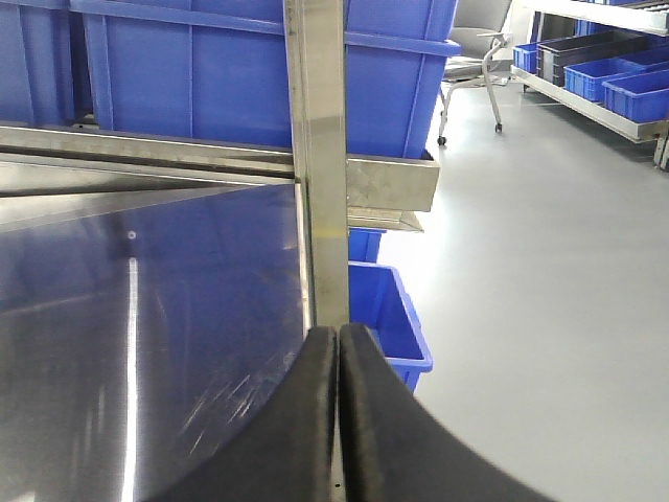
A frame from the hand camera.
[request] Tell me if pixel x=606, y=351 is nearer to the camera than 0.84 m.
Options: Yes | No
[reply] No
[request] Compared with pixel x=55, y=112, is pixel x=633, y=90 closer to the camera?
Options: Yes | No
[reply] No
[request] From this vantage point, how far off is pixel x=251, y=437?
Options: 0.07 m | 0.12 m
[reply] 0.07 m
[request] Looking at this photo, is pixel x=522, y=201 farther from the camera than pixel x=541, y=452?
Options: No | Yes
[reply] Yes
